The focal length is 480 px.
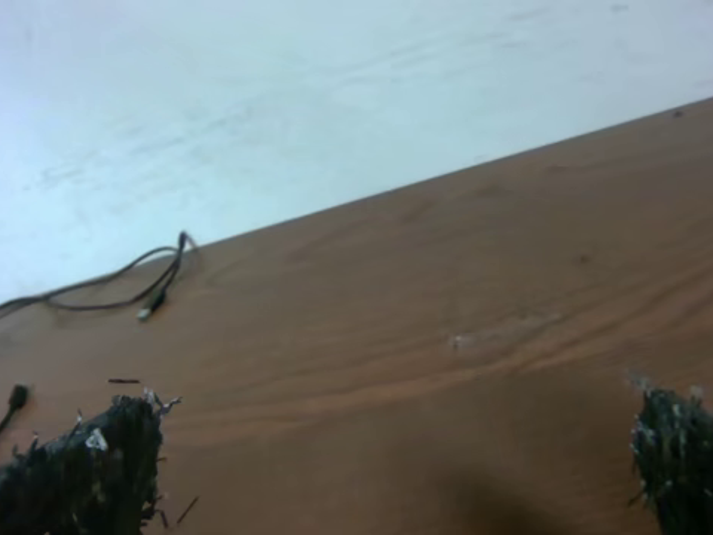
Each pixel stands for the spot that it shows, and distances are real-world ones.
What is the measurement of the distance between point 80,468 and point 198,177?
0.583 m

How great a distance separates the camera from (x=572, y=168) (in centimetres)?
51.2

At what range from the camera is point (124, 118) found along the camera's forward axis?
0.579 m

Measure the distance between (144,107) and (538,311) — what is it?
492 mm

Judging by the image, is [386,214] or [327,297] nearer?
[327,297]

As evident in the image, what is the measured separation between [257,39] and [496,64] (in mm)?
268

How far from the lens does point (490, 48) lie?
528mm

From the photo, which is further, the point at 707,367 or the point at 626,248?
the point at 626,248

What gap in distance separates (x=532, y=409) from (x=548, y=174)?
0.319 metres

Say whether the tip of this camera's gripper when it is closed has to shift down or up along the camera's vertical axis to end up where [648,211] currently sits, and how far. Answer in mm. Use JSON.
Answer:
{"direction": "up", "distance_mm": 83}

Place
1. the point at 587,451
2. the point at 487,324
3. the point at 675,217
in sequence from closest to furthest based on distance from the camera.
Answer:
the point at 587,451, the point at 487,324, the point at 675,217

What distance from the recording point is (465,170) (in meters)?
0.594

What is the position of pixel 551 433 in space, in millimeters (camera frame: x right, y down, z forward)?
(110, 93, 265)

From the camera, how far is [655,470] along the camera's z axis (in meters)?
0.089

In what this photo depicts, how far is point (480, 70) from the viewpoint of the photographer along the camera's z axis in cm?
54.0

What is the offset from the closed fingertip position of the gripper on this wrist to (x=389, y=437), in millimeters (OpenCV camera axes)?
(16, 72, 205)

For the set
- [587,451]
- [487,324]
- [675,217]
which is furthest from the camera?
[675,217]

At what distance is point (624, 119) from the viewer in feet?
1.851

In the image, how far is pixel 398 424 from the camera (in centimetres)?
30.6

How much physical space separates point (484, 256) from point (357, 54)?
0.276 m

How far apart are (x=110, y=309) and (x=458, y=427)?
46.3 cm

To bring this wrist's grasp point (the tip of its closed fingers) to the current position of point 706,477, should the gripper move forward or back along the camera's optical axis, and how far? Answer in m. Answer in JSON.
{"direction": "back", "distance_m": 0.019}

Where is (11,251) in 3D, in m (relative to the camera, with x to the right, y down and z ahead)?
(-0.465, -0.021, 0.675)

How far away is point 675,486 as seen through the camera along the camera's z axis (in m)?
0.083

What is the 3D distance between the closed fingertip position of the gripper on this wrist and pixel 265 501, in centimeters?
23.3

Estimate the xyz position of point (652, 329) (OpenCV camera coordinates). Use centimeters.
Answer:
(19.2, 4.0, 29.9)
